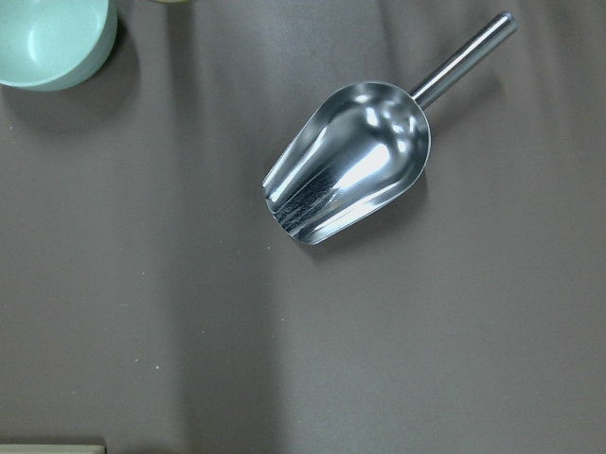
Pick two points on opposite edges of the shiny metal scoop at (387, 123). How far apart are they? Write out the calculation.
True size ≈ 21.8 cm
Edges: (284, 227), (483, 28)
Size in pixels = sqrt((483 - 284)^2 + (227 - 28)^2) = 281 px
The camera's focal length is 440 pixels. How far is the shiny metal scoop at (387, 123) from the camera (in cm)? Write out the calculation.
Depth = focal length * true size / size in pixels = 440 * 21.8 / 281 = 34.1 cm
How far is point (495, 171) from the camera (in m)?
0.372
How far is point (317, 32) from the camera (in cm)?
39.3
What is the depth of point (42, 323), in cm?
39.2
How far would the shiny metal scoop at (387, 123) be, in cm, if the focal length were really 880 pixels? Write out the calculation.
Depth = focal length * true size / size in pixels = 880 * 21.8 / 281 = 68.3 cm
